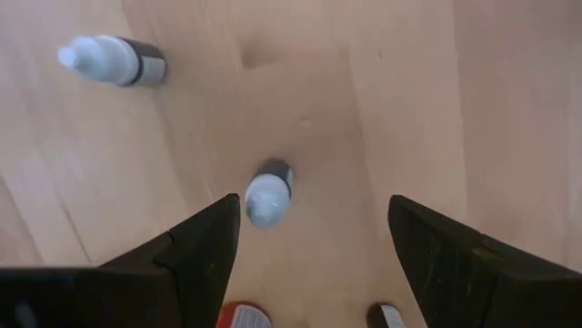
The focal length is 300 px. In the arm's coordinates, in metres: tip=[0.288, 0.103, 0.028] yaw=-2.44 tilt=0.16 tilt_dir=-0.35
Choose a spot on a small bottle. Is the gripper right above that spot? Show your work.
Small bottle: pixel (268, 193)
Where the gripper would land: (318, 184)
Offset right in the image ≈ -0.019 m
Offset up in the image ≈ 0.007 m (measured in the arm's xy plane; from this camera angle, the point appears below the landing spot)
Image right, in the arm's axes = (cos(yaw), sin(yaw)) = (cos(-2.44), sin(-2.44)) = (-0.764, -0.645)
Image up, in the arm's axes = (-sin(yaw), cos(yaw)) = (0.645, -0.764)
Move = offset right × image right + offset up × image up = -0.019 × (-0.764, -0.645) + 0.007 × (0.645, -0.764) = (0.019, 0.007) m
Goal = tip + move = (0.288, 0.103) + (0.019, 0.007) = (0.307, 0.110) m
Distance to move = √(0.019² + 0.007²) = 0.02025 m
Lined up (within 0.02 m)? 0.02025 ≥ 0.02, so no
